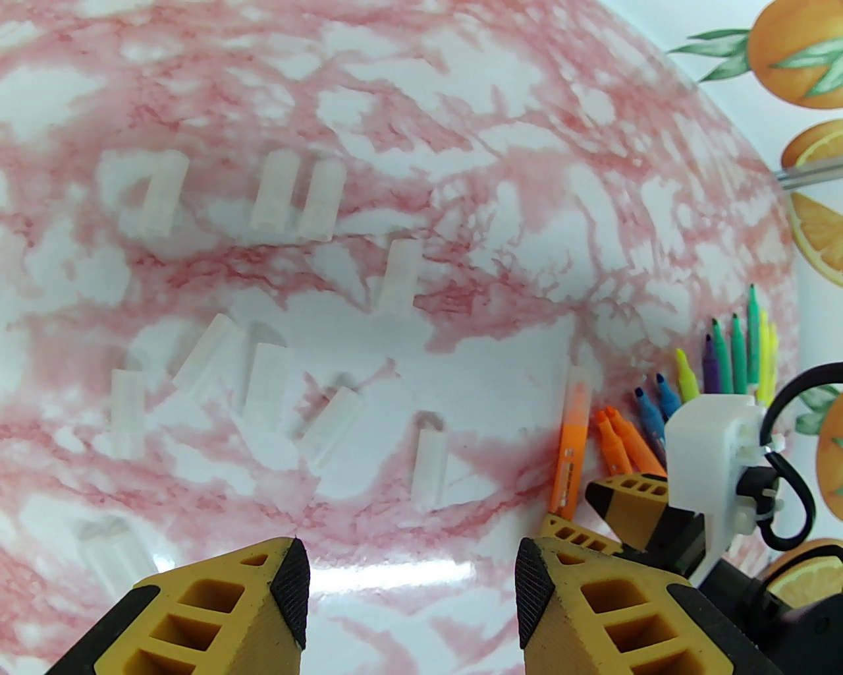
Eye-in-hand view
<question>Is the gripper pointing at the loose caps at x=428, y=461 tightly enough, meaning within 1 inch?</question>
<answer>No.</answer>
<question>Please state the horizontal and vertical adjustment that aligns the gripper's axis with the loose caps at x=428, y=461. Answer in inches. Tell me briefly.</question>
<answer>You'd move 0.7 inches right and 2.7 inches down.</answer>
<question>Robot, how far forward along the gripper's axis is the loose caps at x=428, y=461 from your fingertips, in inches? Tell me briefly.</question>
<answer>I'd say 4.1 inches.</answer>
